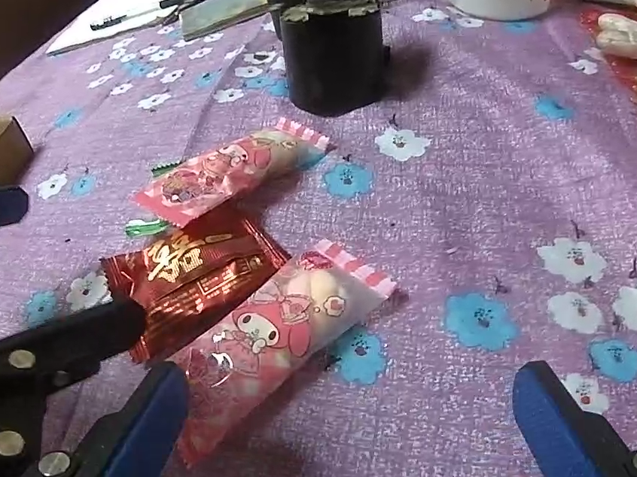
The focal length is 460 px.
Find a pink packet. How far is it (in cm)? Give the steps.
Position in the image: (323, 290)
Endpoints: (235, 309), (291, 373)
Apparent span = √((291 - 235)² + (373 - 309)²) = 85 px
True span ≈ 3.0 cm
Depth = focal length · true span / apparent span = 460 · 3.0 / 85 = 16.2 cm
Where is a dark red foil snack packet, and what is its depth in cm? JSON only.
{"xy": [193, 273], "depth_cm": 17.6}
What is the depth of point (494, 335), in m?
0.159
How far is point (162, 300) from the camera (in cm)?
17.1
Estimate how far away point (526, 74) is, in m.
0.242
